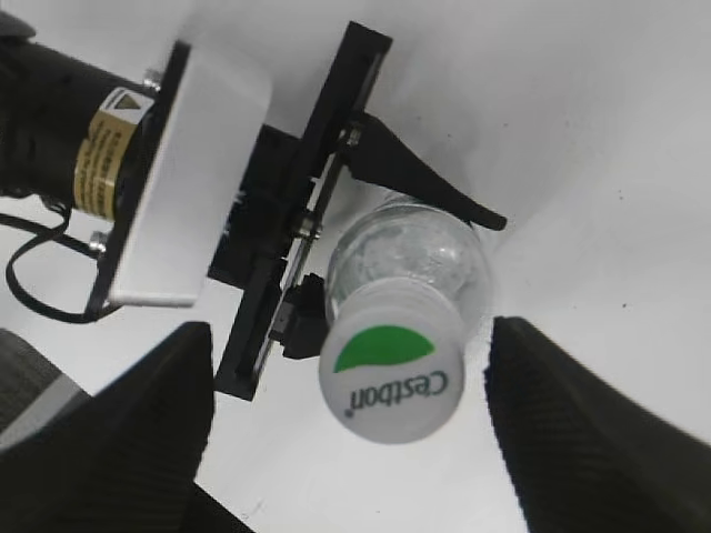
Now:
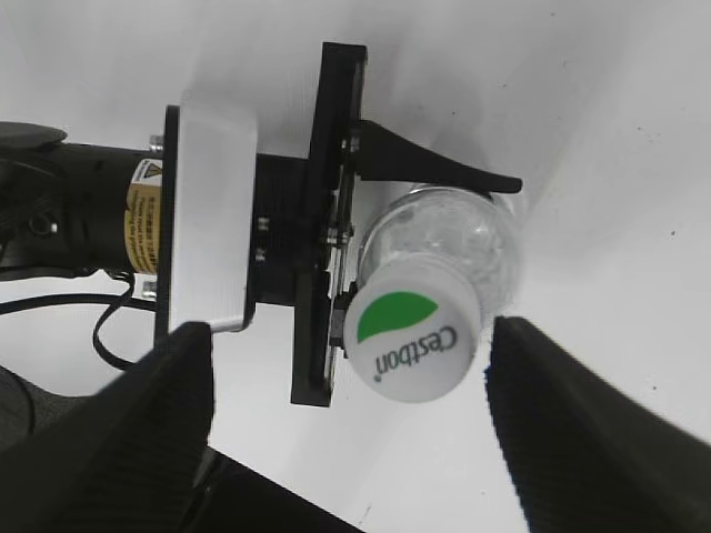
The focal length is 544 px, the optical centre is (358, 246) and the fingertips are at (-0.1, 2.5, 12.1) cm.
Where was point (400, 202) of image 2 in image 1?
[387, 213]
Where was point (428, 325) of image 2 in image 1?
[419, 367]
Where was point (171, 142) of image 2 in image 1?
[170, 84]
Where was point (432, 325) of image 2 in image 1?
[424, 368]
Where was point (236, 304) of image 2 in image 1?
[193, 281]
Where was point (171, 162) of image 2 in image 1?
[163, 107]
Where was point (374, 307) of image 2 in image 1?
[363, 336]
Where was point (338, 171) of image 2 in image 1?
[326, 159]
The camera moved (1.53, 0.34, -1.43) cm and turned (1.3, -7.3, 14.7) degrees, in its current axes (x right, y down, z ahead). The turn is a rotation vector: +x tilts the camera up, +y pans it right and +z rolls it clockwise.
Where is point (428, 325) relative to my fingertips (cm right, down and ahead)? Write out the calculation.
Same point in image 1: (419, 367)
Lens distortion: small
With the camera's turn undone = (419, 367) rotated by (-1.3, 7.3, -14.7) degrees = (522, 354)
Shift in x = 522 - 428 = 94 px
Pixels from centre = 522 - 358 = 164 px
Depth = (focal length · move right - pixels from centre · move ahead) / shift = (544 · 1.53 - 164 · (-1.43)) / 94 = (832.32 - (-234.52)) / 94 = 1066.84 / 94 = 11.3 cm
Right of the camera = (x - centre x) · depth / focal length = (428 - 358) · 11.3 / 544 = 1.5 cm
Down from the camera = (y - centre y) · depth / focal length = (325 - 246) · 11.3 / 544 = 1.6 cm
Offset = (right, down, depth) - fingertips = (1.5, 1.6, 11.3) - (-0.1, 2.5, 12.1) = (1.6, -0.9, -0.8) cm
Between the fingers? maybe
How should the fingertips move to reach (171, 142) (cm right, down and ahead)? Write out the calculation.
Same point in image 1: (170, 84)
Lens distortion: small
With the camera's turn undone = (170, 84) rotated by (-1.3, 7.3, -14.7) degrees = (213, 145)
Shift in x = 213 - 171 = 42 px
Pixels from centre = 213 - 358 = -145 px
Depth = (focal length · move right - pixels from centre · move ahead) / shift = (544 · 1.53 - (-145) · (-1.43)) / 42 = (832.32 - 207.35) / 42 = 624.97 / 42 = 14.9 cm
Right of the camera = (x - centre x) · depth / focal length = (171 - 358) · 14.9 / 544 = -5.1 cm
Down from the camera = (y - centre y) · depth / focal length = (142 - 246) · 14.9 / 544 = -2.8 cm
Offset = (right, down, depth) - fingertips = (-5.1, -2.8, 14.9) - (-0.1, 2.5, 12.1) = (-5.0, -5.3, 2.8) cm
Between the fingers? no
